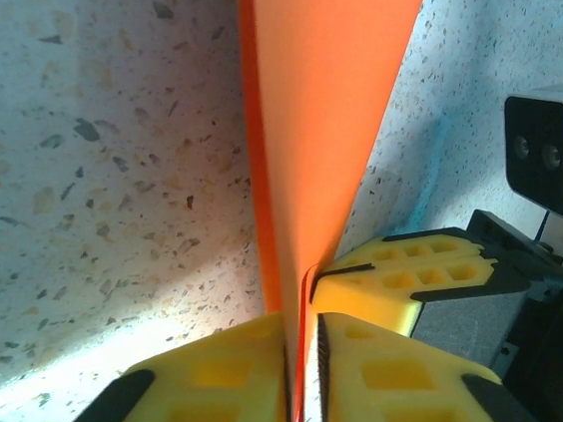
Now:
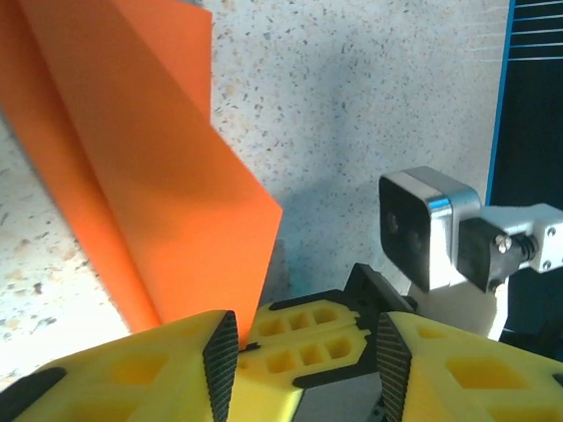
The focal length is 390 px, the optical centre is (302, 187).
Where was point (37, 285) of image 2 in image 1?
[189, 198]
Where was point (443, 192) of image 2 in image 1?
moved
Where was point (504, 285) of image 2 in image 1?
out of view
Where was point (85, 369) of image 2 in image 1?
on the gripper
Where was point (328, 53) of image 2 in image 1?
out of view
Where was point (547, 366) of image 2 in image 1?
on the gripper
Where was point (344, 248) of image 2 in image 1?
[448, 208]
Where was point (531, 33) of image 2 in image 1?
out of view
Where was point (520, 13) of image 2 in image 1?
out of view
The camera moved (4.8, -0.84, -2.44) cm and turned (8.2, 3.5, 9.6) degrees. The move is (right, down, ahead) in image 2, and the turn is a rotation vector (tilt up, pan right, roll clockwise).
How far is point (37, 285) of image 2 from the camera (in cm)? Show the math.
Match in image 1: (189, 198)
Lens distortion: small
Corrected for the turn = (189, 198) rotated by (-8.2, -3.5, -9.6) degrees = (169, 277)
Parallax in x = 169 − 37 = 132 px
Pixels from centre = 169 − 302 = -133 px
Depth = (focal length × move right − pixels from centre × move ahead) ÷ parallax = (390 × 4.8 − (-133) × (-2.44)) ÷ 132 = (1872 − 324.52) ÷ 132 = 1547.48 ÷ 132 = 11.7 cm
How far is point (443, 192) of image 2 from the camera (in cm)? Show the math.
Match in image 1: it moved, so can't triangulate
Depth ≈ 14.7 cm
